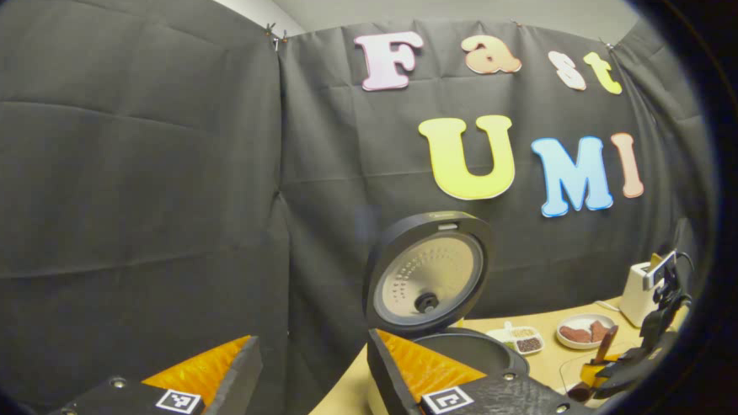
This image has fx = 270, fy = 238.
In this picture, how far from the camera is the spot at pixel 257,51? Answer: 0.907 m
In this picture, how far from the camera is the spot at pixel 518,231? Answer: 0.839 m
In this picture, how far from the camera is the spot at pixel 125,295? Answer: 0.370 m
